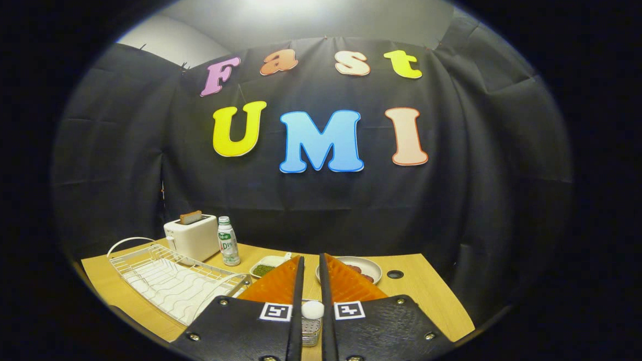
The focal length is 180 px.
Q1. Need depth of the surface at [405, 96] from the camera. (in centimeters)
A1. About 70.9 centimeters

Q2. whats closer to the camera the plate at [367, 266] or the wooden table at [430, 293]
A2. The wooden table

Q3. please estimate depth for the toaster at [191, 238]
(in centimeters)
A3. About 44.0 centimeters

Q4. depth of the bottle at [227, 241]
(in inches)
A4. About 19.0 inches

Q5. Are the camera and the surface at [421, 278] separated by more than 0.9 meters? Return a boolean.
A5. False

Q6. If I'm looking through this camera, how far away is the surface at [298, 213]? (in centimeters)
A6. About 74.0 centimeters

